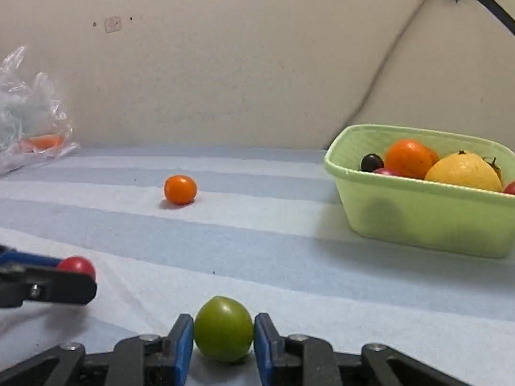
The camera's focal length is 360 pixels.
Q: distance camera the light green basket seen at x=435, y=213
Answer in cm.
A: 20.2cm
Q: Work out whether the blue-and-white striped cloth seen at x=278, y=237 or the green tomato seen at x=223, y=335 is the more distant one.
A: The blue-and-white striped cloth
Q: What's farther from the viewpoint: the crumpled plastic bag seen at x=20, y=123 or the orange tomato seen at x=180, y=189?
A: The crumpled plastic bag
Q: Find the true width of the orange tomato seen at x=180, y=189. Answer in cm.
A: 3.2cm
